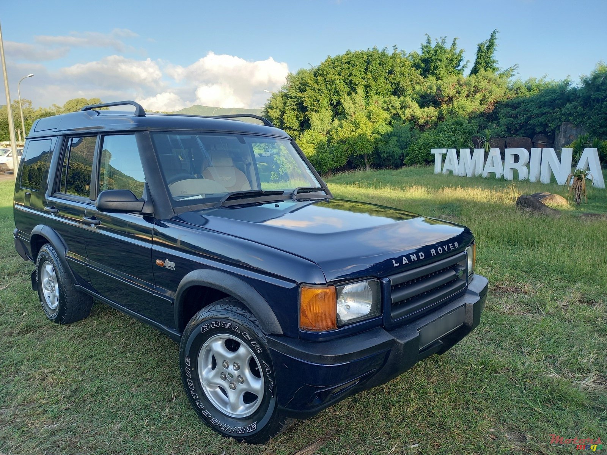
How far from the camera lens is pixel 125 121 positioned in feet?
10.8

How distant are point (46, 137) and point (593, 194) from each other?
14127 millimetres

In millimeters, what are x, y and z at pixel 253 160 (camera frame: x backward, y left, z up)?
(-3713, 443, 594)

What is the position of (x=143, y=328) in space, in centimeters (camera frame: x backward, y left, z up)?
(-410, 155, -99)

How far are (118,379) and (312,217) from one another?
1.97 m

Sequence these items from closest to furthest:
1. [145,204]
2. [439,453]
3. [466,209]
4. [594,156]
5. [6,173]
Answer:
[439,453]
[145,204]
[466,209]
[594,156]
[6,173]

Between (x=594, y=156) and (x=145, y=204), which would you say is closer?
(x=145, y=204)

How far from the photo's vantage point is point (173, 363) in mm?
3459

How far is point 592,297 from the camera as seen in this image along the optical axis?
4.79 m

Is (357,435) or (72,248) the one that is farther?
(72,248)

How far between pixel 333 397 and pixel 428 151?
1181 inches

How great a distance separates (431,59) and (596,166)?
28.4m

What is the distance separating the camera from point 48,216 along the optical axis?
4098 mm

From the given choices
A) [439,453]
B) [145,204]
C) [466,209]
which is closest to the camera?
[439,453]

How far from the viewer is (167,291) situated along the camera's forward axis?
2824mm

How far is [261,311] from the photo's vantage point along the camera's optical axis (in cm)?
221

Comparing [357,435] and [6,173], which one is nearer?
[357,435]

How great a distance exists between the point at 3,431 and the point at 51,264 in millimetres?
1858

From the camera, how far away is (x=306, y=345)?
82.9 inches

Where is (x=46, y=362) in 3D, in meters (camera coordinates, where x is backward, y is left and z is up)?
(-3.49, 2.13, -1.12)

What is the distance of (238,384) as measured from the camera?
251 cm

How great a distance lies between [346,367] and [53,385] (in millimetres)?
2414

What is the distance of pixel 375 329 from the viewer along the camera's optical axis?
225 cm
